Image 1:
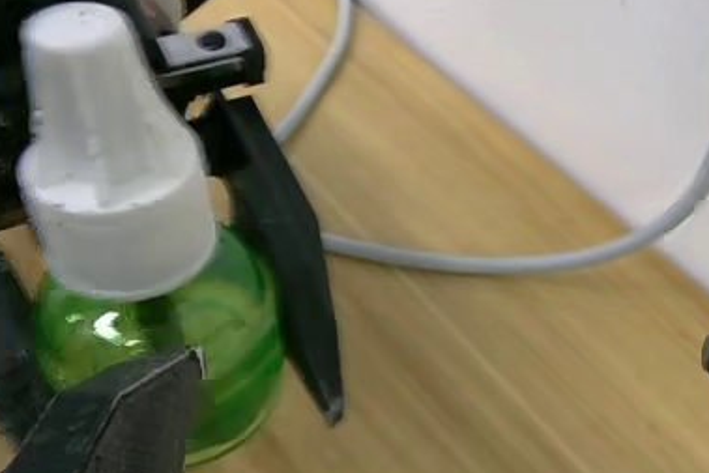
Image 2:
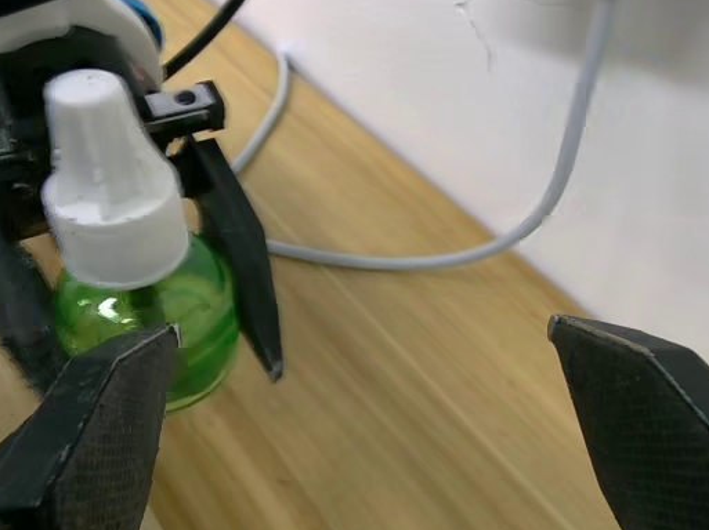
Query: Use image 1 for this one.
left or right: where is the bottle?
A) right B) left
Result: B
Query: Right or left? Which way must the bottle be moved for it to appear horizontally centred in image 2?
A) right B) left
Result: A
